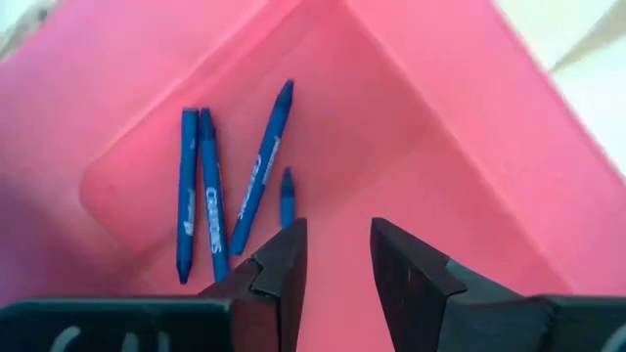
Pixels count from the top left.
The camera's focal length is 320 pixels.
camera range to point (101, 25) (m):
0.150
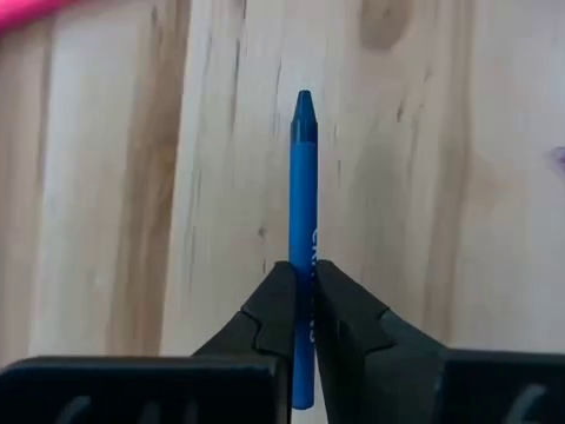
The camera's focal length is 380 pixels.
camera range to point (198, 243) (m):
0.125
